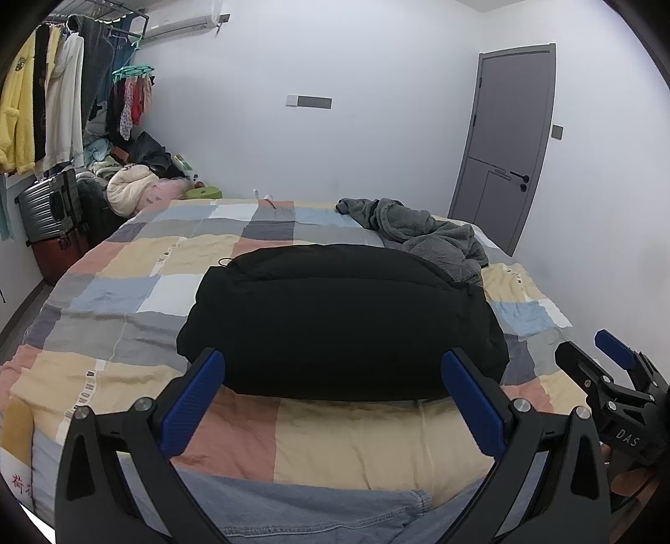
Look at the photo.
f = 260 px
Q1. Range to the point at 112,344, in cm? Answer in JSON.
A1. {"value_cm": 37.5}

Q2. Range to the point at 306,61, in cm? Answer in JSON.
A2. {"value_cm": 138.8}

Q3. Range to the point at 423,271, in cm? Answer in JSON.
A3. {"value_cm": 46.7}

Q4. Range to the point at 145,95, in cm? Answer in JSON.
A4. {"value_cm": 103.6}

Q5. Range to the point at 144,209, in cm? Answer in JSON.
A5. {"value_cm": 93.7}

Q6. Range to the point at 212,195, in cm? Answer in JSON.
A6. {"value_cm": 161.5}

